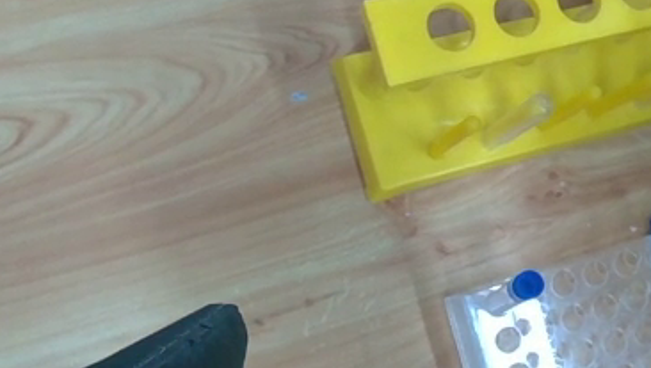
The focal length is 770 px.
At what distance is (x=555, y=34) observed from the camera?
34.0cm

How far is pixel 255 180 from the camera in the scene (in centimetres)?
40.8

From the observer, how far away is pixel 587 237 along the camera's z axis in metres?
0.42

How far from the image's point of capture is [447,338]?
40.6 cm

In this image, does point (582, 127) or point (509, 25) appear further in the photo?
point (582, 127)

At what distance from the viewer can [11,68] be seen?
405 mm

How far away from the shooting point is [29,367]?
1.265ft

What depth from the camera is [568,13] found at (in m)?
0.35

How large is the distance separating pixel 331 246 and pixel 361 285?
26mm

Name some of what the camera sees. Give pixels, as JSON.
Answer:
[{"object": "yellow rack", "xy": [568, 68]}]

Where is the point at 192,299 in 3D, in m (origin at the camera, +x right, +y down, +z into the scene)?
(-0.064, 0.058, 0.397)

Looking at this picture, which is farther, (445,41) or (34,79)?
(34,79)

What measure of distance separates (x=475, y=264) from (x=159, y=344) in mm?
308

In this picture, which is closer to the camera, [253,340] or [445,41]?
[445,41]

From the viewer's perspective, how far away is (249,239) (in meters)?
0.40

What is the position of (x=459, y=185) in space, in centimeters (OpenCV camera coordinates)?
(7.4, 0.1, 41.9)

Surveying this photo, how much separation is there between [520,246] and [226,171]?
16.2 centimetres

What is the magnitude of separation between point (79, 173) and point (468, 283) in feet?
0.67
